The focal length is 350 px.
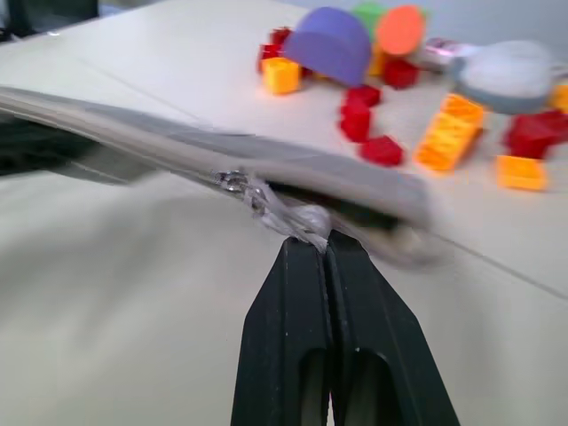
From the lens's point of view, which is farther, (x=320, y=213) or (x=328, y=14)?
(x=328, y=14)

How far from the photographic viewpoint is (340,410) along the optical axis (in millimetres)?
64

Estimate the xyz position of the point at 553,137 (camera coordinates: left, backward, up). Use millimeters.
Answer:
(-240, -305, 67)

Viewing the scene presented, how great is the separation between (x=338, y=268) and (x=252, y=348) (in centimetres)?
2.4

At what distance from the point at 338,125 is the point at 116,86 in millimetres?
288

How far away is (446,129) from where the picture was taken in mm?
298

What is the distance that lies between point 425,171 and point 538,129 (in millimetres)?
103

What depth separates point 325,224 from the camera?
0.280ft

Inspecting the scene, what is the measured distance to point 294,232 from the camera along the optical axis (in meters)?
0.08

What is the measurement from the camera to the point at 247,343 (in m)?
0.06

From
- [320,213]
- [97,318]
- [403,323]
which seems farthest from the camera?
[97,318]

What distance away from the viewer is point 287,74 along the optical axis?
39.7cm

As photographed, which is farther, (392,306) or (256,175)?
(256,175)

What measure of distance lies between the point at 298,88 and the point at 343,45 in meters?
0.08

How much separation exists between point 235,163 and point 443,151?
0.861ft

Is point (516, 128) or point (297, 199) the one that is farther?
point (516, 128)

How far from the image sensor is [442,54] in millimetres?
417

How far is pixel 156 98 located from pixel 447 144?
0.32m

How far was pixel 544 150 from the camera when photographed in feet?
1.02

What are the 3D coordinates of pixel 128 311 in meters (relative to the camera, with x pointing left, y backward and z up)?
(0.092, -0.211, -0.059)

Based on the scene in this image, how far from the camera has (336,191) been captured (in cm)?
9.3

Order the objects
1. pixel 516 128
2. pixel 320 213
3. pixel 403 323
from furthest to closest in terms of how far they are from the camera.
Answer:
1. pixel 516 128
2. pixel 320 213
3. pixel 403 323

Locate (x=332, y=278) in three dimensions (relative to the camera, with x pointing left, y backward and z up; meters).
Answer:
(-0.011, -0.071, -0.013)
